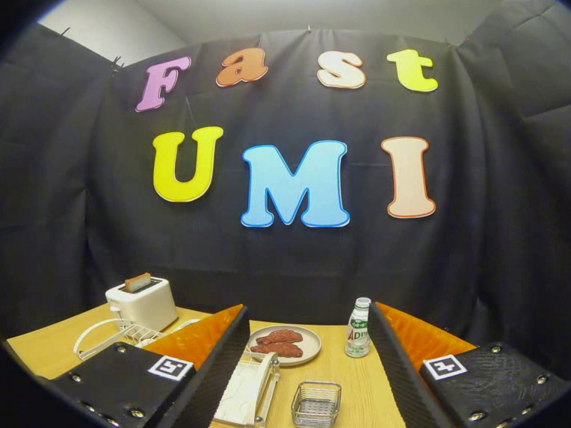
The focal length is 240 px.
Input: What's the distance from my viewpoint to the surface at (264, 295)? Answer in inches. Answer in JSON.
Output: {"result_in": 29.5}
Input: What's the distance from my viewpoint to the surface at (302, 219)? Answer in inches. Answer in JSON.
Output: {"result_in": 28.8}
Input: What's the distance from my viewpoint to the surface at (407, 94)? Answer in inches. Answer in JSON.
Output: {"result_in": 27.5}
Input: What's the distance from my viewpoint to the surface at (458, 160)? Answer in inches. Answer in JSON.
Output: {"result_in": 25.8}
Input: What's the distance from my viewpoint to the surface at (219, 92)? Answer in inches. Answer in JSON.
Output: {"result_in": 32.0}
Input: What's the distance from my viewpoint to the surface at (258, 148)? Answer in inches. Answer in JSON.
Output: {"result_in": 30.3}
